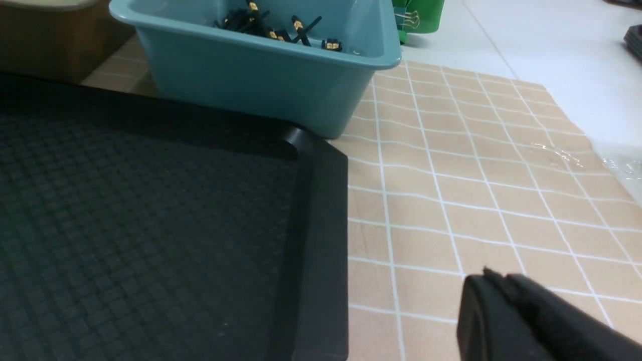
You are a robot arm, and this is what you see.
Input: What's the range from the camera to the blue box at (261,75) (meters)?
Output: 0.412
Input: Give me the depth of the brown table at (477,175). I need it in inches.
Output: 18.7
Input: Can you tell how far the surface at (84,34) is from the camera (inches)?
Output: 17.3
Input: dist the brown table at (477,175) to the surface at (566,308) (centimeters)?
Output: 40.1
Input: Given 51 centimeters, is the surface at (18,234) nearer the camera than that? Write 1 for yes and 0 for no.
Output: 1
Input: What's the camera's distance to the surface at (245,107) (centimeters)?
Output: 44.5
